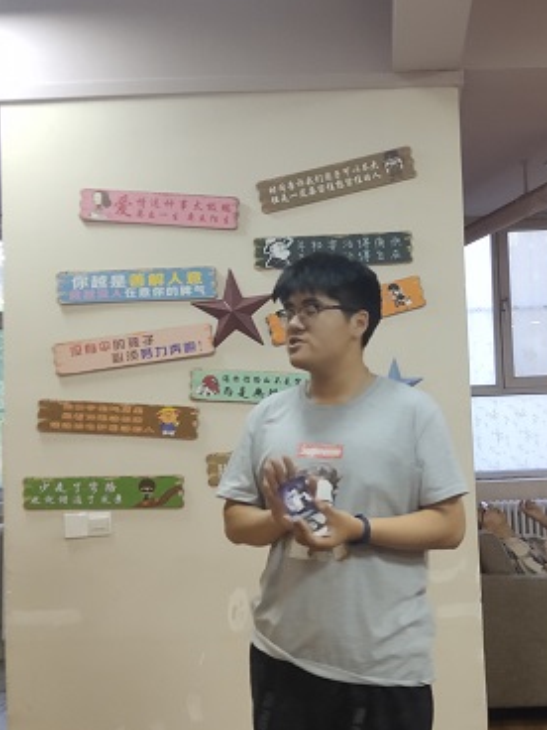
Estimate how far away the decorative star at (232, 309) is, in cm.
355.7
